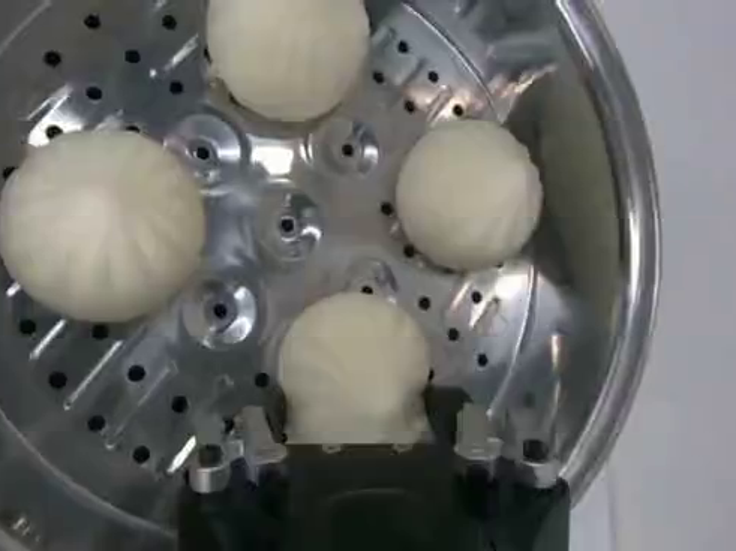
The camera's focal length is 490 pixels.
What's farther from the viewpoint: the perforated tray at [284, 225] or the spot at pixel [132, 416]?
The perforated tray at [284, 225].
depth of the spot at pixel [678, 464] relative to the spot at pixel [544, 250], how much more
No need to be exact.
About 0.14 m.
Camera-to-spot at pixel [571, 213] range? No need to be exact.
About 0.24 m.
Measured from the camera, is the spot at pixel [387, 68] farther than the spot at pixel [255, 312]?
Yep.
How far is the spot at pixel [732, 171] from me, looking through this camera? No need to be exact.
About 0.39 m.
